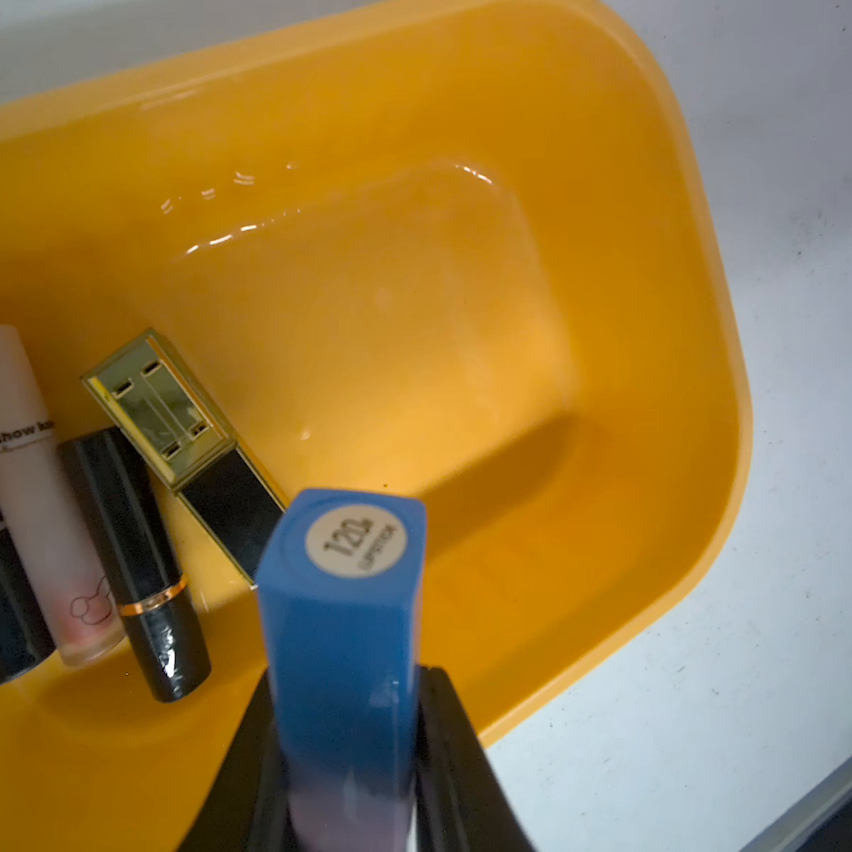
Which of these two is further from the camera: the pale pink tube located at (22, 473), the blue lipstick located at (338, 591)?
pale pink tube
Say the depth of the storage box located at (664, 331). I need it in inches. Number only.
6.1
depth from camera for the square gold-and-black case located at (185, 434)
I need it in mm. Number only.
137
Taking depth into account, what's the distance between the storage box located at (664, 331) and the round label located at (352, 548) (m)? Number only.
0.141
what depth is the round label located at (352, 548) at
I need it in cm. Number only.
6.0
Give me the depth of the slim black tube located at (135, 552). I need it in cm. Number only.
13.9
